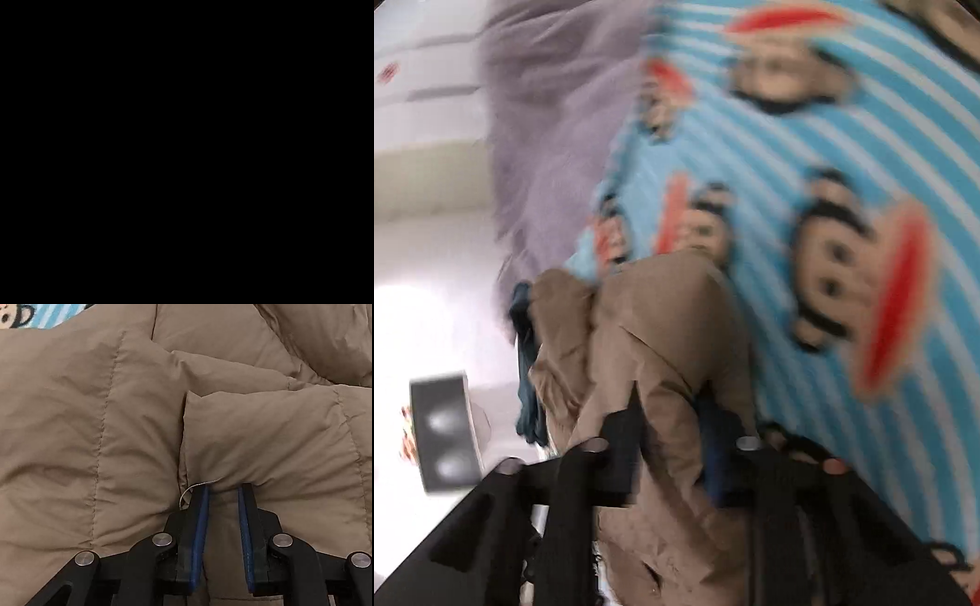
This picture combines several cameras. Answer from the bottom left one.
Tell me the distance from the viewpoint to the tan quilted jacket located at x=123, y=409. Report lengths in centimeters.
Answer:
11cm
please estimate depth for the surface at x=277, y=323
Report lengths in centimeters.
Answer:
15cm
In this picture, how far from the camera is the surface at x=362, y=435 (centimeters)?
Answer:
11cm
